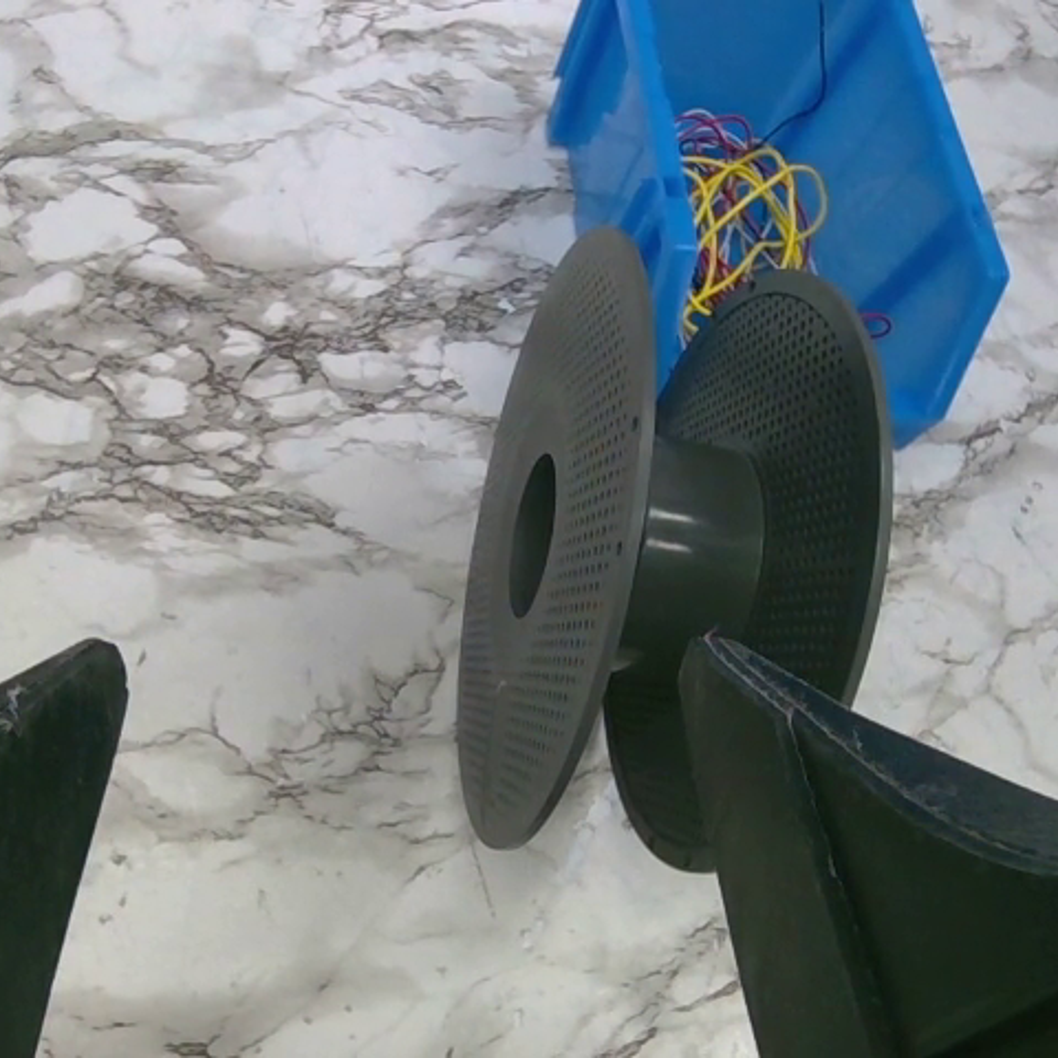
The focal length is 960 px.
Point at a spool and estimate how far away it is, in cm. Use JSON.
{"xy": [688, 516], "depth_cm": 28.5}
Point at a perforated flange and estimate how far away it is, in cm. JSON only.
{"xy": [571, 450], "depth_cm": 27.0}
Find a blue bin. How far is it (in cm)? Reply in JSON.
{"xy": [635, 54], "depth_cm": 40.2}
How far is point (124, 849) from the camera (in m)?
0.347
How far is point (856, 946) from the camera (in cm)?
9.0
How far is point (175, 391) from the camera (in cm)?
42.1
